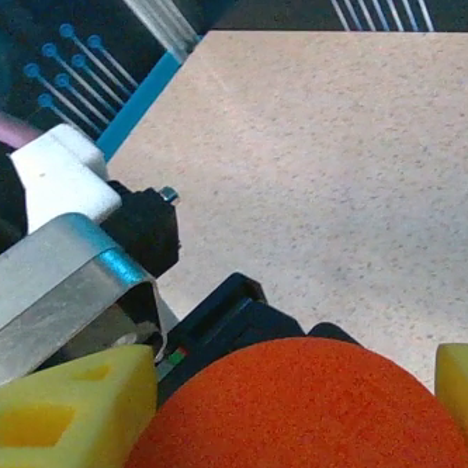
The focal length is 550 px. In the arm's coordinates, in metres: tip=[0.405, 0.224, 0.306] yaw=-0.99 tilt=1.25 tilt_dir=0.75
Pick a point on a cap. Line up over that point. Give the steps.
Cap: at (301, 388)
Spot straight below the gripper: (295, 372)
Error right in the image ~ 0.008 m
Error up in the image ~ -0.009 m
Image right, in the arm's axes = (cos(yaw), sin(yaw)) = (cos(-0.99), sin(-0.99)) = (0.549, -0.836)
Image up, in the arm's axes = (-sin(yaw), cos(yaw)) = (0.836, 0.549)
Move = error right * image right + error up * image up = 0.008 * (0.549, -0.836) + (-0.009) * (0.836, 0.549) = (-0.003, -0.012) m
Target = tip + move = (0.405, 0.224) + (-0.003, -0.012) = (0.402, 0.212) m
Distance to move = sqrt((-0.003)**2 + (-0.012)**2) = 0.012 m
Lined up before the move (within 0.02 m)? 0.012 < 0.02, so yes
